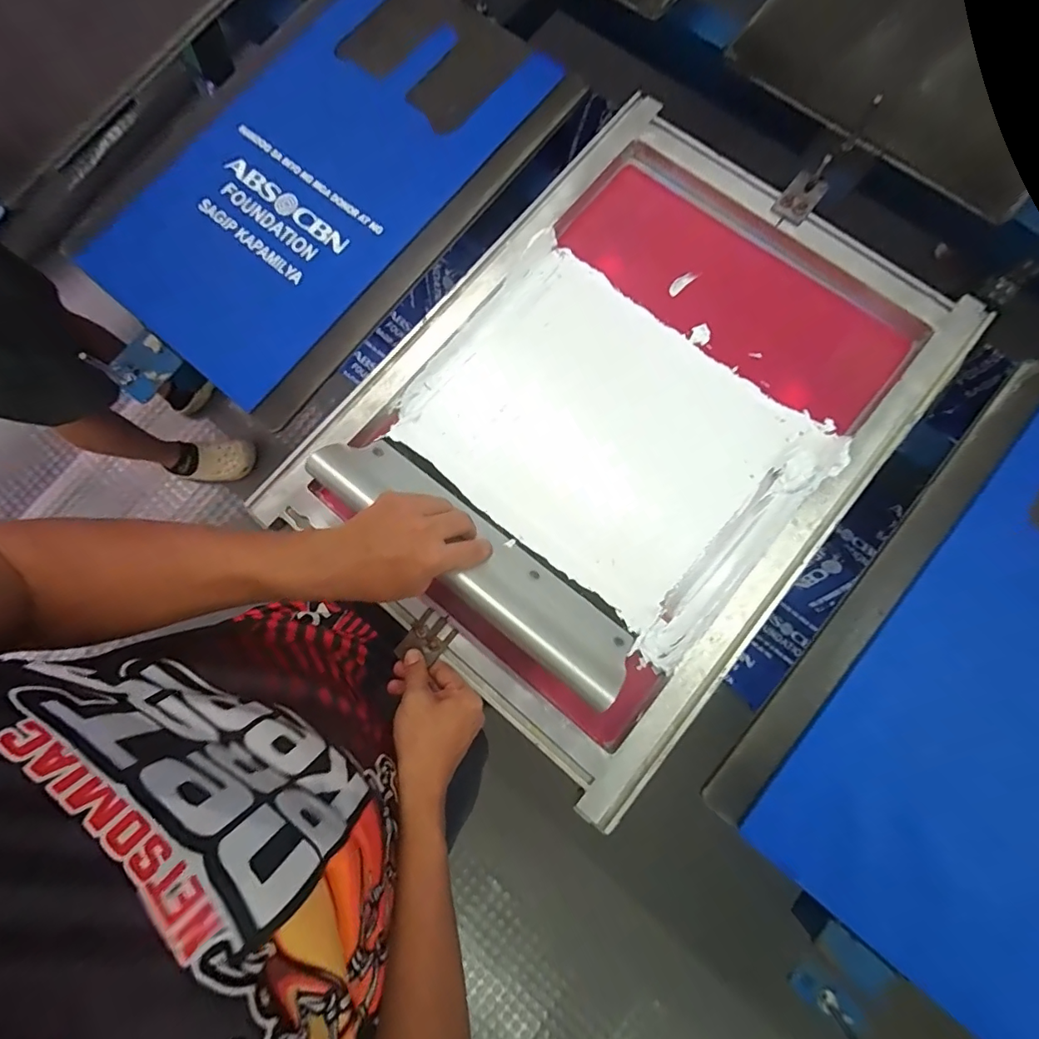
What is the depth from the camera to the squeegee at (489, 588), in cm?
46.3
